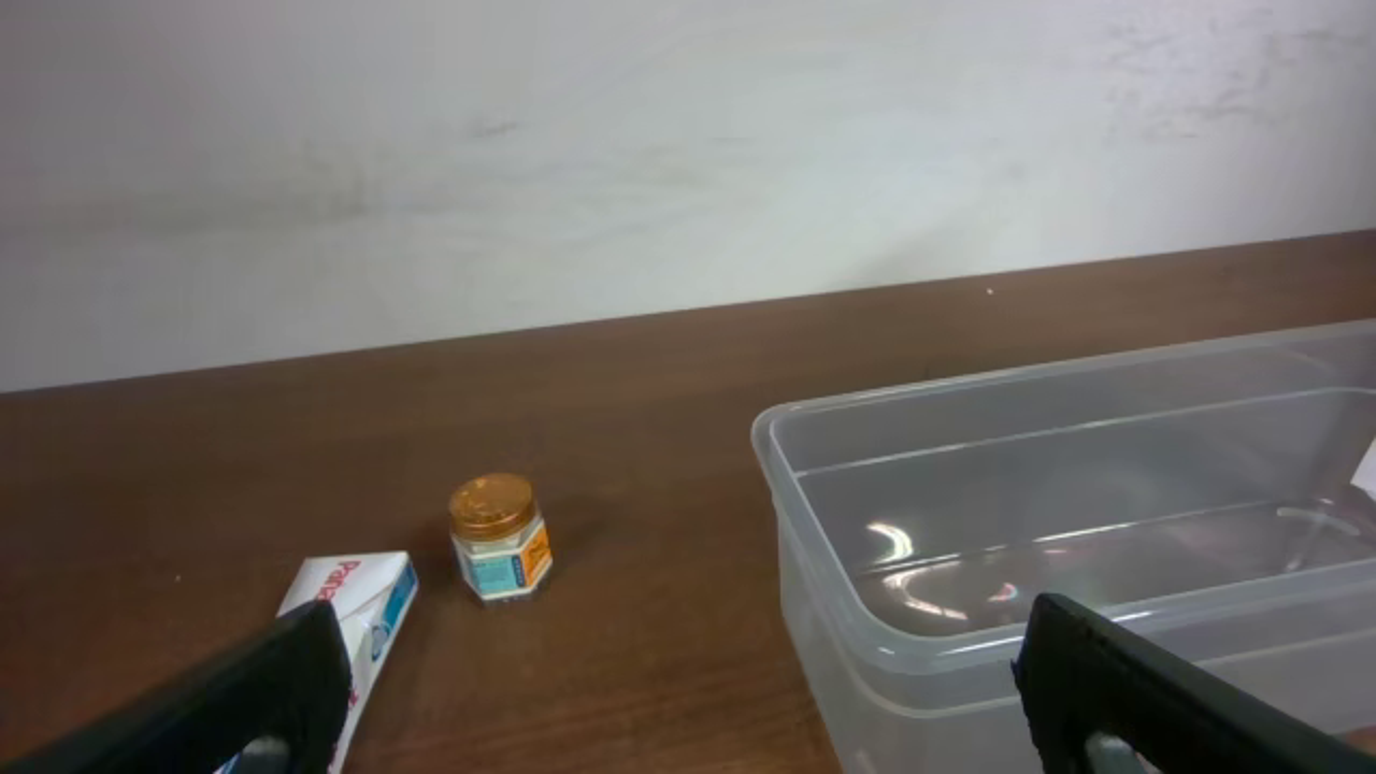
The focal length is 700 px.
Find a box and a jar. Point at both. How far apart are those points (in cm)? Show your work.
Box: pixel (1125, 482), depth ≈ 33.5 cm
Jar: pixel (499, 536), depth ≈ 31.8 cm
Gap in the image plane ≈ 29.8 cm
Depth gap = 33.5 - 31.8 = 1.7 cm
Distance = sqrt(gap in the image plane^2 + depth gap^2) = sqrt(29.8^2 + 1.7^2) = 29.8 cm
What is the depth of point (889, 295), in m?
0.641
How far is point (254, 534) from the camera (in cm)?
39.3
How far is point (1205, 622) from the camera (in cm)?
19.9
